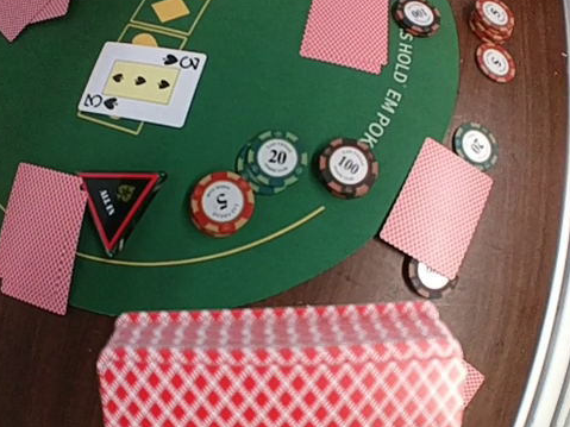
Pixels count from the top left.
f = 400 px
Q1. Tell me how far into the scene the spot at pixel (319, 159) sits, measured from the camera. [mm]
A1. Approximately 267 mm.

Q2. the camera and the spot at pixel (336, 347) more than 26 mm apart? Yes or no?
A2. Yes.

Q3. What is the depth value of the spot at pixel (223, 106)? [mm]
A3. Approximately 279 mm.

Q4. Camera distance of the spot at pixel (62, 17)? [mm]
A4. Approximately 288 mm.

